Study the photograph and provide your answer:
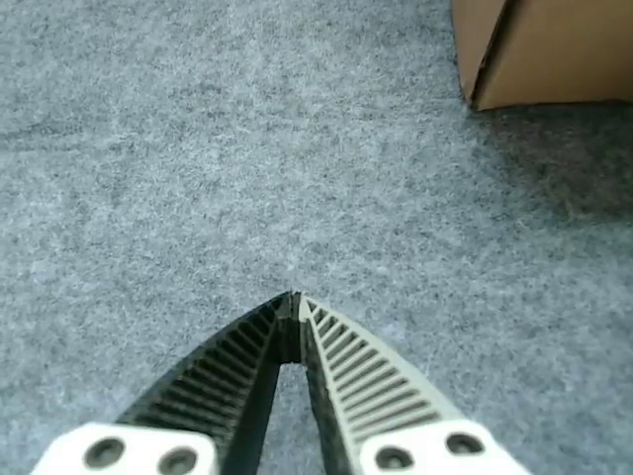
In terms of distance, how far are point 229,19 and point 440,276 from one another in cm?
12.2

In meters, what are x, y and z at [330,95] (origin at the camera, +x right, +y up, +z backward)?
(0.005, 0.050, -0.156)

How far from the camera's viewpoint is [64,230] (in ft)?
0.511

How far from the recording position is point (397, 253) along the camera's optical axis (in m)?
0.139

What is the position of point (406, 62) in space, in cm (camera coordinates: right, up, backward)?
(3.1, 6.1, -15.6)

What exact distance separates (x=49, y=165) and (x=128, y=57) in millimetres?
50

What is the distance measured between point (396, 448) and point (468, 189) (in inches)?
3.65

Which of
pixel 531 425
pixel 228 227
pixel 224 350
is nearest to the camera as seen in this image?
pixel 224 350

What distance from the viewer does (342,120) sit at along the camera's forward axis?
153 mm

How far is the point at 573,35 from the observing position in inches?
4.28

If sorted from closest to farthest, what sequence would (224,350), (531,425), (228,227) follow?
(224,350)
(531,425)
(228,227)

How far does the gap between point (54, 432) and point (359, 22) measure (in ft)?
0.562

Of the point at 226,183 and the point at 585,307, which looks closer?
the point at 585,307

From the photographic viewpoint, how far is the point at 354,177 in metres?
0.147

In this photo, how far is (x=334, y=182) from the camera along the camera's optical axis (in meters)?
0.147

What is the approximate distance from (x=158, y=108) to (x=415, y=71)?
0.093m

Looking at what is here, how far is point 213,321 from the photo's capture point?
14.2cm

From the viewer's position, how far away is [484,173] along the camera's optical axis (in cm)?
14.2

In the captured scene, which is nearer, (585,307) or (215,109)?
(585,307)

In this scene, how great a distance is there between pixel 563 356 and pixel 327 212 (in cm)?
8.1

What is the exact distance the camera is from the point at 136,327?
0.144m

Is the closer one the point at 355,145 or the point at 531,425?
the point at 531,425

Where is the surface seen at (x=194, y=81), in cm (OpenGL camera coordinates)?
(-4.5, 5.7, -16.4)
